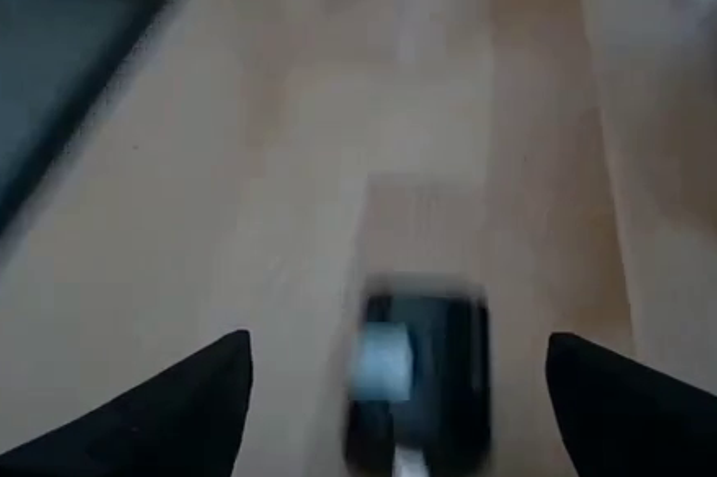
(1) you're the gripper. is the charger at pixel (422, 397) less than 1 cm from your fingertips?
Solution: Nope
